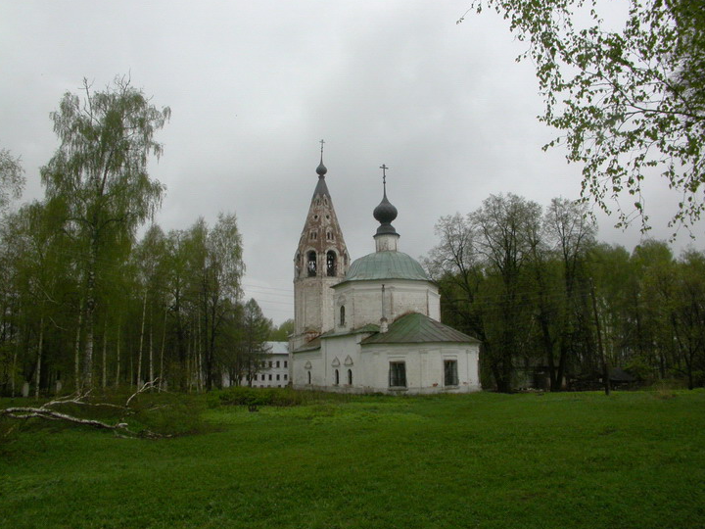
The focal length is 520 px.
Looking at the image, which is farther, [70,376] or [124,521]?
[70,376]

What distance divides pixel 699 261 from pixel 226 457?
33055 millimetres

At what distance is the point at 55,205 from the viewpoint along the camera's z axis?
18.0 m

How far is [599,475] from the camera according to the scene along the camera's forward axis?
7.24m

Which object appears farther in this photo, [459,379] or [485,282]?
[485,282]

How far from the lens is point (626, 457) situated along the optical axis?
26.8ft

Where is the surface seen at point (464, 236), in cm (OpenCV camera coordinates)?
(685, -171, 3171)

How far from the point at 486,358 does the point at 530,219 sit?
27.6ft

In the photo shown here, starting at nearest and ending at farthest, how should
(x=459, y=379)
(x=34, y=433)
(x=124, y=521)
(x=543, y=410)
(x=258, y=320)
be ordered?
(x=124, y=521) < (x=34, y=433) < (x=543, y=410) < (x=459, y=379) < (x=258, y=320)

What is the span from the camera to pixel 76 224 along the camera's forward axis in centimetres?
1853

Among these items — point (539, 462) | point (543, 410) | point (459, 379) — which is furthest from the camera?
point (459, 379)

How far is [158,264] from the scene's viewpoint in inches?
1093

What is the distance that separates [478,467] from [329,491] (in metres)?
2.38

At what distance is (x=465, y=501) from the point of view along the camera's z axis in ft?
20.9

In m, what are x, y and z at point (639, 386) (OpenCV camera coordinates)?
(17.90, 7.59, 32.35)

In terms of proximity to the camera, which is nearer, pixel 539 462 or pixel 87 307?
pixel 539 462

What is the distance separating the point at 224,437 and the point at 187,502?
552cm

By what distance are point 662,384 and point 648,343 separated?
8161 millimetres

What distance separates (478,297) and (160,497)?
26.6 meters

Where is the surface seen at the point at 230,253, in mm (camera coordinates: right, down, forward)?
(-7116, -659, 30355)

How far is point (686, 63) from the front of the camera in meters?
7.01

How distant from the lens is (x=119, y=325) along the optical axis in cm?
2368

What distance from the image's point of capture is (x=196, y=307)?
3210cm
